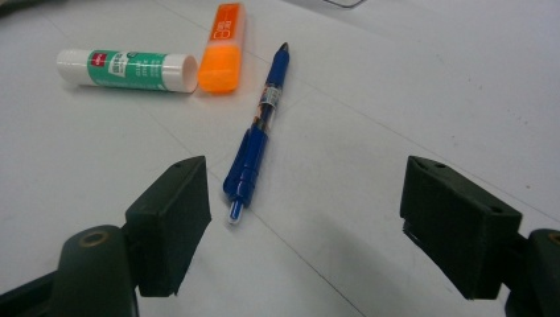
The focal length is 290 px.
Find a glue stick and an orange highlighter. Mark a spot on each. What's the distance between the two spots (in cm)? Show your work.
Glue stick: at (110, 69), depth ≈ 19.4 cm
Orange highlighter: at (221, 65), depth ≈ 19.1 cm
Offset across the image ≈ 7.6 cm
Depth offset = 19.4 − 19.1 = 0.3 cm
Distance = √(offset across the image² + depth offset²) = √(7.6² + 0.3²) = 7.6 cm
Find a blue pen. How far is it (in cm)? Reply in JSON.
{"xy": [239, 181], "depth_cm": 14.5}
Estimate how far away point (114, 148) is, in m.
0.178
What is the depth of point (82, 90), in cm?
21.5
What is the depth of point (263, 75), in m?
0.211
